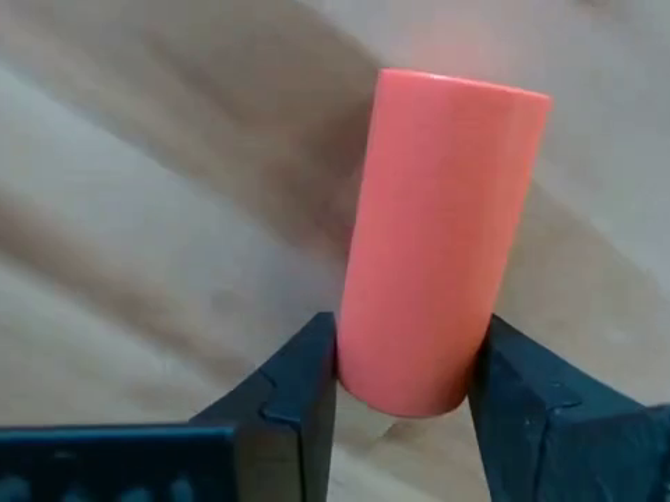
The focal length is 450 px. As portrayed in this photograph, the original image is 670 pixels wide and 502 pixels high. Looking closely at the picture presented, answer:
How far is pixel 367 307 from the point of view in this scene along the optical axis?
82mm

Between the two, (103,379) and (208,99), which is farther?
(103,379)

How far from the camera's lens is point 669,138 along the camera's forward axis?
0.098m

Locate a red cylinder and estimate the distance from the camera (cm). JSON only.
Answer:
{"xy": [441, 239], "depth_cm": 7.3}

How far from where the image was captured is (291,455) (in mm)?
63

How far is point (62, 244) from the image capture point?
0.114m

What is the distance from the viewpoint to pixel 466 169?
0.226ft

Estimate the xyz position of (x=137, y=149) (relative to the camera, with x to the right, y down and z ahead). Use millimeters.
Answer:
(-45, -23, 105)

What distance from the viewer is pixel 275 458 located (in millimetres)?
56

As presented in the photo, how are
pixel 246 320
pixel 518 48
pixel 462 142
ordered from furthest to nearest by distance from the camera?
pixel 246 320, pixel 518 48, pixel 462 142

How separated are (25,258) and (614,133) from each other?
0.144 metres

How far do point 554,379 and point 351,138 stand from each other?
0.209ft

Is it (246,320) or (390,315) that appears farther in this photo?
(246,320)

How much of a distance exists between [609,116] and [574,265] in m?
0.036

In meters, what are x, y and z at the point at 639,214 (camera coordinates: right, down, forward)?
(0.073, -0.009, 0.105)

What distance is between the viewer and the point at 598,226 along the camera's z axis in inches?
4.18

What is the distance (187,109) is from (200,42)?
0.014m

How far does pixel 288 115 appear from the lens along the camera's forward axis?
0.330 ft
